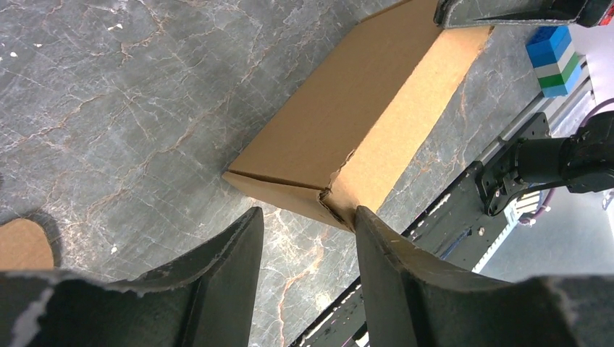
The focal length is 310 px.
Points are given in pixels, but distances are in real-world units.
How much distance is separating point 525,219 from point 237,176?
1.518 feet

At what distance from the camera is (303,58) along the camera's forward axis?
0.923ft

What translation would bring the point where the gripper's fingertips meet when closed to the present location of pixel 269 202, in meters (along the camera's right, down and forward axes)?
(-0.028, 0.001, 0.072)

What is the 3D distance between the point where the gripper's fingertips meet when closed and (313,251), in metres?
0.152

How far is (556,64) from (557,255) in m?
0.320

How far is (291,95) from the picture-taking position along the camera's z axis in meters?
0.276

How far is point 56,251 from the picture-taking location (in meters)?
0.196

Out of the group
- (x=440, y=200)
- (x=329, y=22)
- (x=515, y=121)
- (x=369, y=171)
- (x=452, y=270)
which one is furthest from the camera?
(x=515, y=121)

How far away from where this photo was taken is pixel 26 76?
0.613 ft

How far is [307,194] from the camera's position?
14.8 cm

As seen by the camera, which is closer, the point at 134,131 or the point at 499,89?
the point at 134,131

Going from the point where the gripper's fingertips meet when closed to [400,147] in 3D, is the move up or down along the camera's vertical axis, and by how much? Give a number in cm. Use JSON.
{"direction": "up", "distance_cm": 3.2}

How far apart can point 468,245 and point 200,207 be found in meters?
0.339

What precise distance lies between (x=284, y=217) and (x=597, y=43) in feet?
2.182

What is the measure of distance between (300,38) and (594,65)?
624 millimetres

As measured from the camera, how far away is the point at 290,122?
0.231 metres

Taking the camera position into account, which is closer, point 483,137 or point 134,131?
point 134,131

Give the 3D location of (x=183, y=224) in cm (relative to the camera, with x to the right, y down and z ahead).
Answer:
(-9.6, 3.8, 23.4)

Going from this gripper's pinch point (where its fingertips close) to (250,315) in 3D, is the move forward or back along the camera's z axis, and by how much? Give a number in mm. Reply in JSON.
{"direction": "back", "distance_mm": 33}

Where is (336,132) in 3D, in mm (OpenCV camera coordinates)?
(14, -23, 174)

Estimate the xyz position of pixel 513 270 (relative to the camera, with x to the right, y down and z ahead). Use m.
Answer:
(0.304, 0.144, 0.468)

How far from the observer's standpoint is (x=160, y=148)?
22.4cm

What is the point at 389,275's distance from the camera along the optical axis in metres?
0.082

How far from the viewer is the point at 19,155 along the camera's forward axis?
18.6cm

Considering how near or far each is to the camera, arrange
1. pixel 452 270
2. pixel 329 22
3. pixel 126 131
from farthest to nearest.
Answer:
pixel 329 22 → pixel 126 131 → pixel 452 270

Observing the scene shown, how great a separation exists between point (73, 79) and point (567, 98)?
70.0 centimetres
